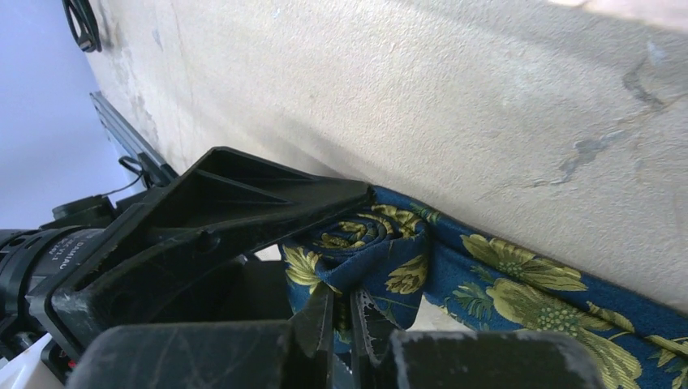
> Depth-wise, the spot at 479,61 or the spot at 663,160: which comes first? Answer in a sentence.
That's the spot at 663,160.
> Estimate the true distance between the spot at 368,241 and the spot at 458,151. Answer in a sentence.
It comes to 5.1 centimeters.
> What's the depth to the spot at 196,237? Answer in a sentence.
The camera is 12.6 centimeters from the spot at 196,237.
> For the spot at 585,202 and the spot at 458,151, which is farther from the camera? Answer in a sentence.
The spot at 458,151 is the more distant one.
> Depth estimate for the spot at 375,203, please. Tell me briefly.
Depth: 17.2 centimeters.
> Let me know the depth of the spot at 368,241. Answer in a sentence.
The spot at 368,241 sits about 14.9 centimeters away.
